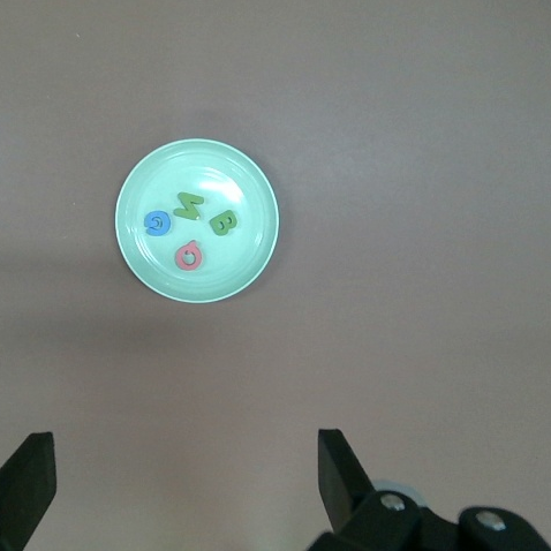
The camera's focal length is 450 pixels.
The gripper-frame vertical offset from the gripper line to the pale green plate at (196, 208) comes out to 0.10 m up.
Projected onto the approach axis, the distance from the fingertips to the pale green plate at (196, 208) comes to 0.41 m.
